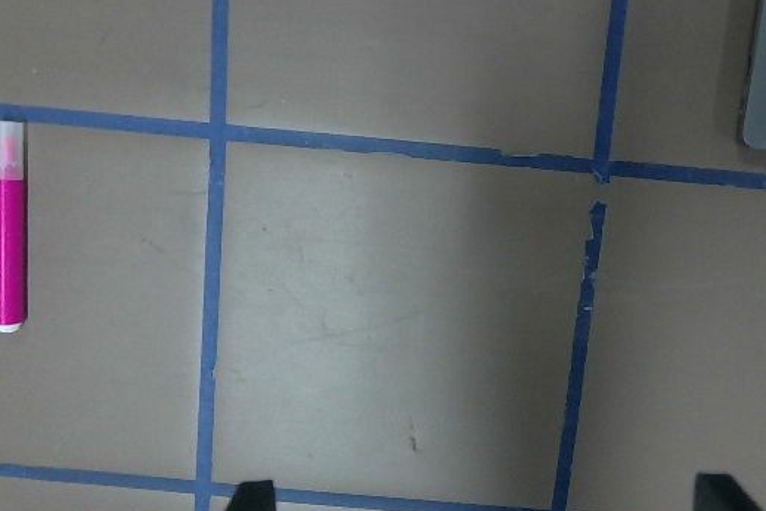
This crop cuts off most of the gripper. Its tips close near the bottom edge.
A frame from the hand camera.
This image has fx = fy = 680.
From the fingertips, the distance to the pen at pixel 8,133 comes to 40 centimetres.
